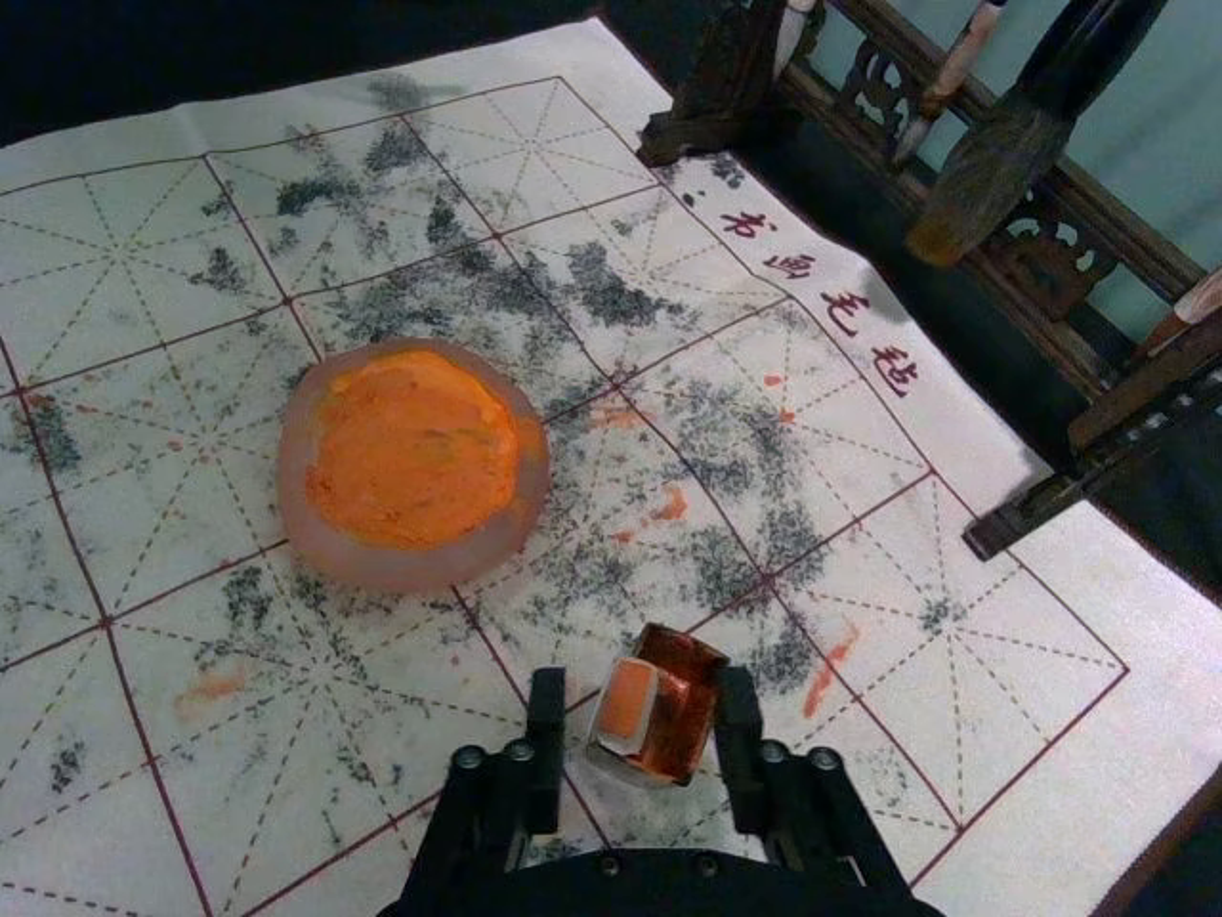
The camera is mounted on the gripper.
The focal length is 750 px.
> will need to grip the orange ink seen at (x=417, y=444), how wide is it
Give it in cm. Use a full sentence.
The real width of the orange ink seen at (x=417, y=444) is roughly 6.9 cm.
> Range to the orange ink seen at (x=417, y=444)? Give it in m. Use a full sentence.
The estimated depth of the orange ink seen at (x=417, y=444) from the camera is 0.268 m.
